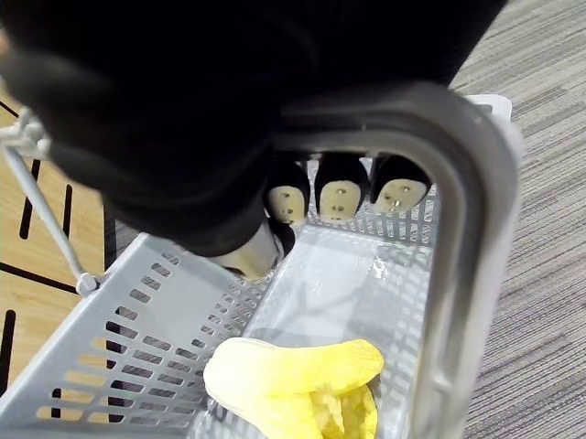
**How far does the basket at (137, 365) lie from the point of view of this shot (cm)? Digits only.**
25.7

**Camera-to-point (89, 402) range (cm)? Digits only.**
22.0

**depth from camera for point (234, 269)
Report lengths in cm. Digits only.**
10.2

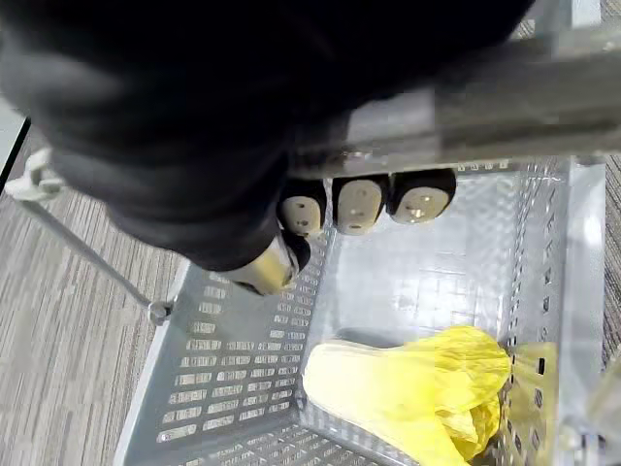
**How far does point (159, 342) lie from the point of view of this shot (cm)? Digits only.**
20.0

**Camera-to-point (424, 236) range (cm)? Digits only.**
34.1

**depth from camera for point (237, 334)
Report lengths in cm. Digits only.**
26.9

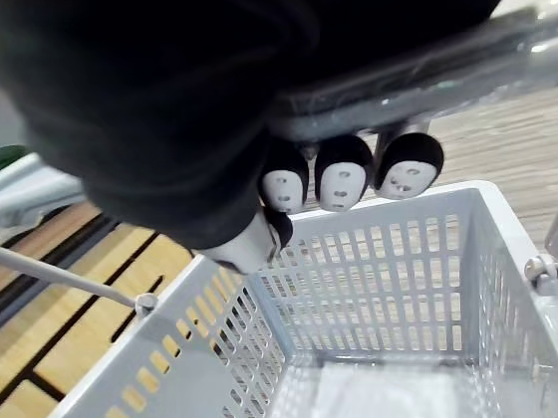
**How far does the basket at (367, 286) lie from the point of view of this shot (cm)? Digits only.**
30.7

**Camera-to-point (251, 372) range (cm)? Digits only.**
32.2

**depth from camera for point (270, 238)
Report lengths in cm. Digits only.**
9.9

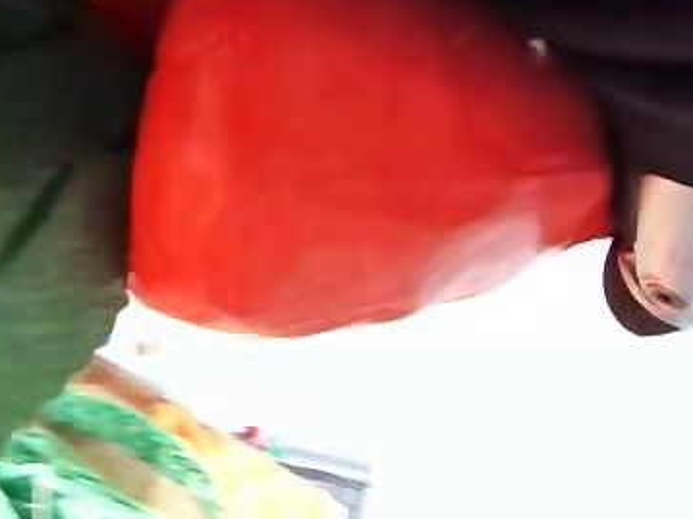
**How far does the red bell pepper at (356, 122) lie from the point of view of this shot (cm)? Digits only.**
7.4

**Camera-to-point (361, 164) range (cm)? Digits only.**
7.6

**depth from camera for point (8, 409)
Report lengths in cm. Digits only.**
11.3

